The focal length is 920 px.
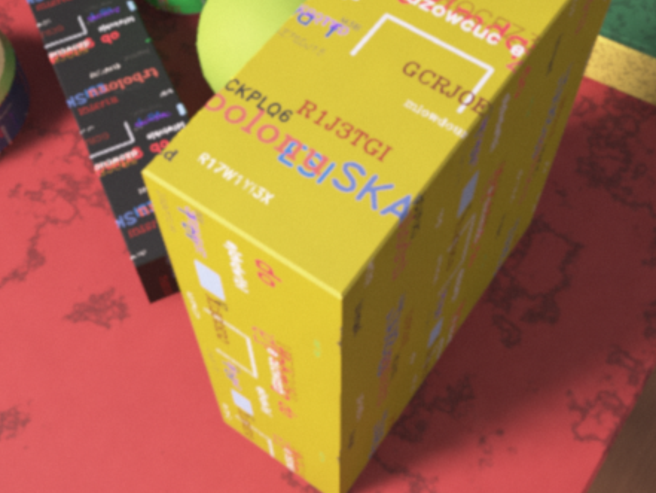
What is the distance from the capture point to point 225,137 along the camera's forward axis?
22.6 cm

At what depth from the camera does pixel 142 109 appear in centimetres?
42.4

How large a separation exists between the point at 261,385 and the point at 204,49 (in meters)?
0.183

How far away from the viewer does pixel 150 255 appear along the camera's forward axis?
15.28 inches

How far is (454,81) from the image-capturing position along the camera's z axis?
0.766 ft

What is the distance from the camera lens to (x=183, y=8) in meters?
0.493

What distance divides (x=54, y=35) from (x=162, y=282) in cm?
13.9

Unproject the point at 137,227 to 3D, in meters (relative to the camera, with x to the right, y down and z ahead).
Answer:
(-0.082, -0.008, 0.395)

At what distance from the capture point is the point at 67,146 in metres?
0.461

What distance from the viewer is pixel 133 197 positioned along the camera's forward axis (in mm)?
402

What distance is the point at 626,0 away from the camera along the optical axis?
455mm

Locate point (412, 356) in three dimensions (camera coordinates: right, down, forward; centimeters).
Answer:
(3.1, 4.0, 34.0)

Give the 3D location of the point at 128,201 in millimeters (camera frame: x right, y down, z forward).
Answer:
(-87, -20, 401)

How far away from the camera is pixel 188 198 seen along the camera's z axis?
0.218 metres
